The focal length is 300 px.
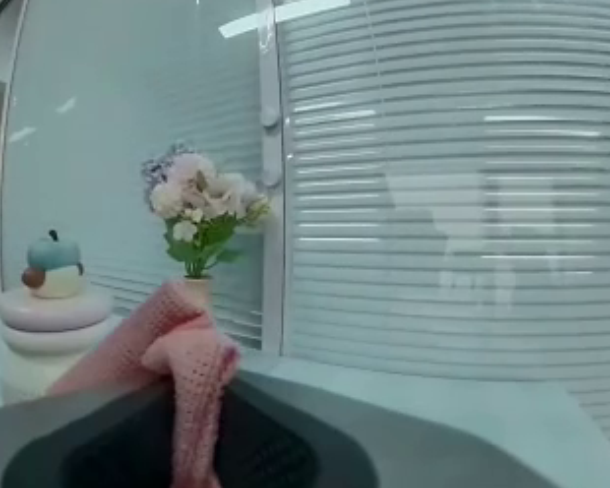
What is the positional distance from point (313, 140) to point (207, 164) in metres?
0.19

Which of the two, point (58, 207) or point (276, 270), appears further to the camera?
point (58, 207)

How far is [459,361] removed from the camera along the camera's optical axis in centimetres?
42.5

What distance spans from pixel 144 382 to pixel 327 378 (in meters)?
0.37

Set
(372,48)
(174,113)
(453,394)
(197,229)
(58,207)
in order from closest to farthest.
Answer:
(197,229)
(453,394)
(372,48)
(174,113)
(58,207)

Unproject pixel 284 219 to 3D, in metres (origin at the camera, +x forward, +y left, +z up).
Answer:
(0.472, 0.031, 0.038)

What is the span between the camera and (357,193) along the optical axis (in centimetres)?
44.9

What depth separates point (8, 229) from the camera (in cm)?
71.7

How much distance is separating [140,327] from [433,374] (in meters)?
0.45

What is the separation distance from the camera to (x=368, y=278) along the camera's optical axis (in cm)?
45.3

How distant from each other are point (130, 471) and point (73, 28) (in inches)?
43.47

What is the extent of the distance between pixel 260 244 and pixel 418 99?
328 mm

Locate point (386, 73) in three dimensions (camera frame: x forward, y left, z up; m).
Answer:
(0.426, -0.136, 0.249)

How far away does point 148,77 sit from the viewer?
531mm

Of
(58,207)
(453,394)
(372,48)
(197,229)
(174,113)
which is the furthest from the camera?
(58,207)

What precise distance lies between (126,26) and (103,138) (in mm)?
308

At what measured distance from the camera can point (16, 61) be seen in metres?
0.68

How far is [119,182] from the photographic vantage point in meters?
0.57

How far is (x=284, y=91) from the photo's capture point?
460mm

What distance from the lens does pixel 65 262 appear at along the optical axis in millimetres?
123

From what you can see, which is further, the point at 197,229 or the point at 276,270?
the point at 276,270

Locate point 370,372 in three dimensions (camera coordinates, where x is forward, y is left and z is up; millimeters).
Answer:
(443, -104, -188)

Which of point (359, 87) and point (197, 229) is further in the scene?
point (359, 87)
